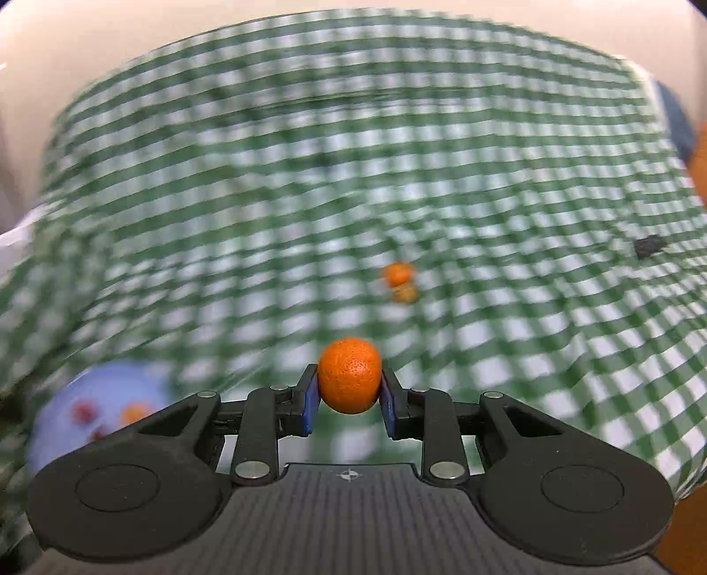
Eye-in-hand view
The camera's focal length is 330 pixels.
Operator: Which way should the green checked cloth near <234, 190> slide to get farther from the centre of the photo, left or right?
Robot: left
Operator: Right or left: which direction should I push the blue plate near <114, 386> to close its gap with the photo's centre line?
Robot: right
